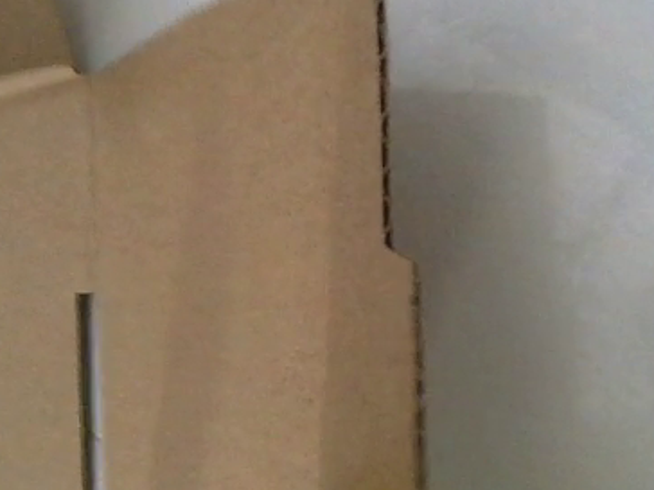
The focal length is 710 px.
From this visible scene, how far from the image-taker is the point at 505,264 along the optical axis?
0.122 m

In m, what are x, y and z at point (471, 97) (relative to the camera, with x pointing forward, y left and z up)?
(0.127, -0.026, 0.026)

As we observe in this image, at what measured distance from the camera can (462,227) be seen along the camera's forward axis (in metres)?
0.126

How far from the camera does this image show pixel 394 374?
7.0 cm

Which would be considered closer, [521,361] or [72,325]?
[521,361]

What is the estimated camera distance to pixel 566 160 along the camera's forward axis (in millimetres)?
118

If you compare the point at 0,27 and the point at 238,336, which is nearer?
the point at 238,336

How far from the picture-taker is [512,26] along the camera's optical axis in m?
0.125

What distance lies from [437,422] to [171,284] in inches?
2.45

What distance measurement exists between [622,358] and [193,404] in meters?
0.083

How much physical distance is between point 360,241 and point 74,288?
0.350 feet

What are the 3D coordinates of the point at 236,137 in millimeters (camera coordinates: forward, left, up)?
(130, 16, 19)

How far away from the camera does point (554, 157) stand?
11.9 cm

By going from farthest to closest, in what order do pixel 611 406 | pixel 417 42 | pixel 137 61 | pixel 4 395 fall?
pixel 4 395, pixel 137 61, pixel 417 42, pixel 611 406

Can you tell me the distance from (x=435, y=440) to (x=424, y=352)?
0.016 meters

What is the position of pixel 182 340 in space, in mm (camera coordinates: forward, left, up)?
(147, 30, -20)

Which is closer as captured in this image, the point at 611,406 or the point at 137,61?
the point at 611,406

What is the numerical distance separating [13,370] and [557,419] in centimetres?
13.0

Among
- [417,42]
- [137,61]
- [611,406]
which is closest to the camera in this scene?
[611,406]

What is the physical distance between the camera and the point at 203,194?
0.140m

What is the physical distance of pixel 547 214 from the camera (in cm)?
11.9

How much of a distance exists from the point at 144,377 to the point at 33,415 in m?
0.038

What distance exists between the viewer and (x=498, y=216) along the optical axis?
123 millimetres
